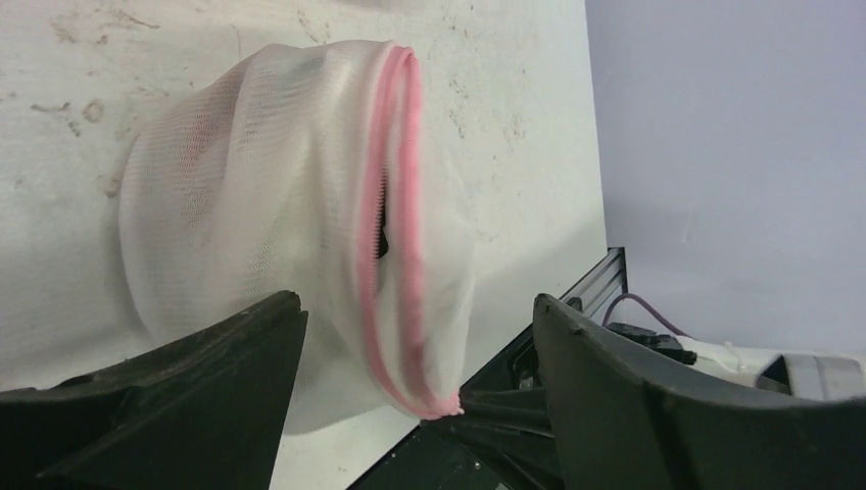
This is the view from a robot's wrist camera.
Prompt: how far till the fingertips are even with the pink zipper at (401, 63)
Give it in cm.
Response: Approximately 5.4 centimetres.

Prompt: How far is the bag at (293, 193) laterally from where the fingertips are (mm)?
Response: 38 millimetres to the left to line up with the bag at (293, 193).

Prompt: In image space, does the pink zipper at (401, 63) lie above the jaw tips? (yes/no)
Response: Yes.

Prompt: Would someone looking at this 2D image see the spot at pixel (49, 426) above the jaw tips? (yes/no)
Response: No.

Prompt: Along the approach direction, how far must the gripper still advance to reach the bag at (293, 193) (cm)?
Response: Approx. 1.8 centimetres.

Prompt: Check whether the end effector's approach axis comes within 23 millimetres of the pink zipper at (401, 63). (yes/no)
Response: no

